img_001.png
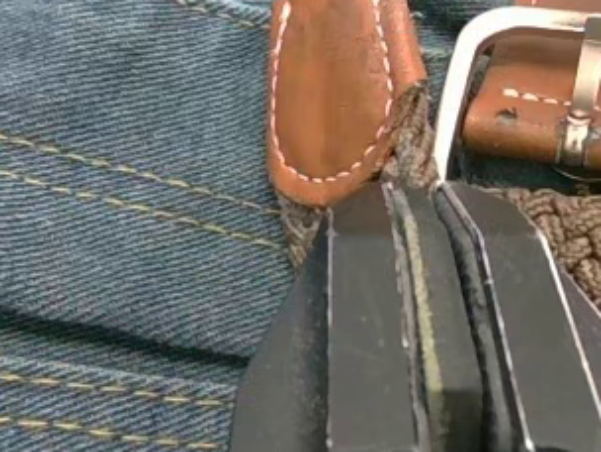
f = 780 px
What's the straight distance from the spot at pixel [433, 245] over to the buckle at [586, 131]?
4.2 centimetres.

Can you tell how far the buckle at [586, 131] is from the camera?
10.3 centimetres.

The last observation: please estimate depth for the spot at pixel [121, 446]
9.0 centimetres.

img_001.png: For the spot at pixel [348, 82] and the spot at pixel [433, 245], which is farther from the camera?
The spot at pixel [348, 82].

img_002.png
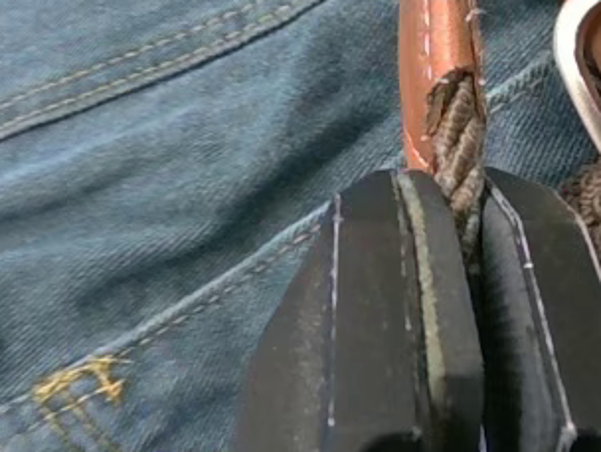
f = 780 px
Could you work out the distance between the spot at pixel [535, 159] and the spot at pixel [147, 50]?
8.5 centimetres.

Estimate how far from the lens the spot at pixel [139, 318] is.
14.0 centimetres.

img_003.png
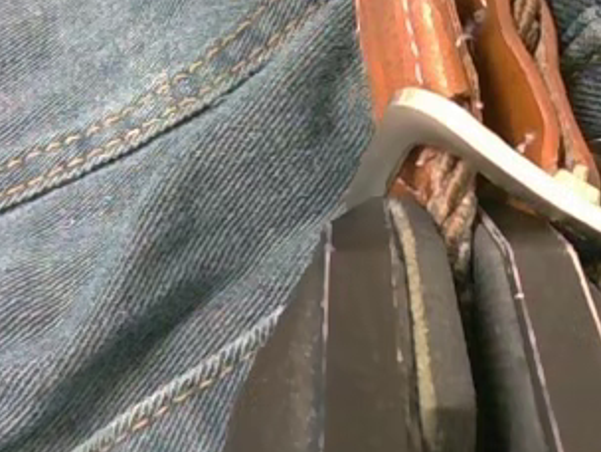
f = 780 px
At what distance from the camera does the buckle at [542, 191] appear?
7.9 centimetres.

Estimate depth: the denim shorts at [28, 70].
14.1 centimetres.

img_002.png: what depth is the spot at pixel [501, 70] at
12.7 centimetres.

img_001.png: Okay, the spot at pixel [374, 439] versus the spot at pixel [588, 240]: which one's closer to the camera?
The spot at pixel [374, 439].

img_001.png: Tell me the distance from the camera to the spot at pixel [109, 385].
9.4 centimetres.

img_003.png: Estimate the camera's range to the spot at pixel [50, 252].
12.6 centimetres.

